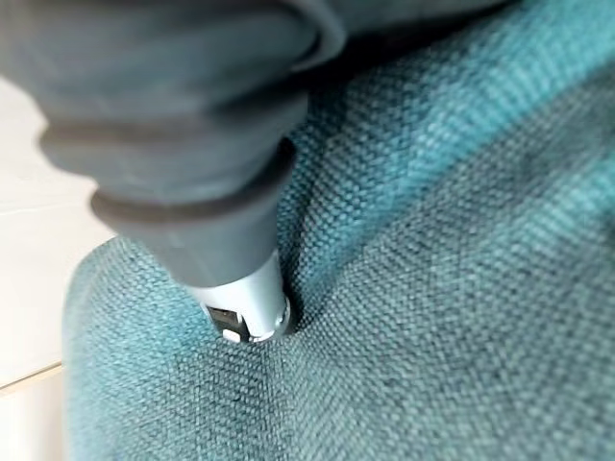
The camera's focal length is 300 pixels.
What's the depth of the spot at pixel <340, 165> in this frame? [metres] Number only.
0.082
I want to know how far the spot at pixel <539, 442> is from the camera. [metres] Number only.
0.060
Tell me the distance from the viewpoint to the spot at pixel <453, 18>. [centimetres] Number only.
6.5
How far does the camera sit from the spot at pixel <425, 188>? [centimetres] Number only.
7.1
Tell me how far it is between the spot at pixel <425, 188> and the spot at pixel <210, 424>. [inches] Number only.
3.7
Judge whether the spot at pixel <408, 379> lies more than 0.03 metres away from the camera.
Yes.
